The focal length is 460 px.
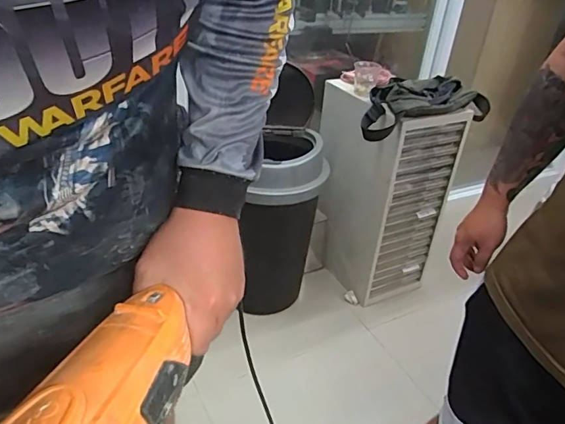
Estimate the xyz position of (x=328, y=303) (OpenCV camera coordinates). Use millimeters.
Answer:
(172, 343, 1742)

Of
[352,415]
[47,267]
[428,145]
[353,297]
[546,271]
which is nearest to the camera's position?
[47,267]

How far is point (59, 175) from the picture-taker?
31.5cm

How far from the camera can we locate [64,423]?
268mm

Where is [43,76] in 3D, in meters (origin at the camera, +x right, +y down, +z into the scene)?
(-0.121, -0.069, 0.232)

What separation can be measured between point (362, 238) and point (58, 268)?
1306 millimetres

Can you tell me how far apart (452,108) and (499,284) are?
0.836 meters

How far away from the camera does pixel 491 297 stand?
728 mm

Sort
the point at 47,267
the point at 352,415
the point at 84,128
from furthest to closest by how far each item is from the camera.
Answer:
the point at 352,415 > the point at 47,267 > the point at 84,128

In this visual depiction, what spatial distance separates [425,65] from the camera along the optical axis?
5.928 ft

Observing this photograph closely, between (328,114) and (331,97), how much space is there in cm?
6.2

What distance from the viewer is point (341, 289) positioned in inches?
69.88

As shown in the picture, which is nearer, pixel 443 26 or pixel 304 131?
pixel 304 131

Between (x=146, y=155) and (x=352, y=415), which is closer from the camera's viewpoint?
(x=146, y=155)

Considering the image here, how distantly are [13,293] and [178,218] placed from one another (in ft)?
0.472

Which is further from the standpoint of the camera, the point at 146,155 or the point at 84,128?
the point at 146,155

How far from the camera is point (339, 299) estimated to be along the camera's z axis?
5.717 feet

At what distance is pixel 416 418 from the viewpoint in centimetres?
129.4

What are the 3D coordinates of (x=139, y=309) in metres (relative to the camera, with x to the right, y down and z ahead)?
(-0.114, 0.077, 0.366)

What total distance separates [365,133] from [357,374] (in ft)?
2.473

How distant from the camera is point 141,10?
238 mm

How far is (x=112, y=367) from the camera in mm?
312

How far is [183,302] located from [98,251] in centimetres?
8.3
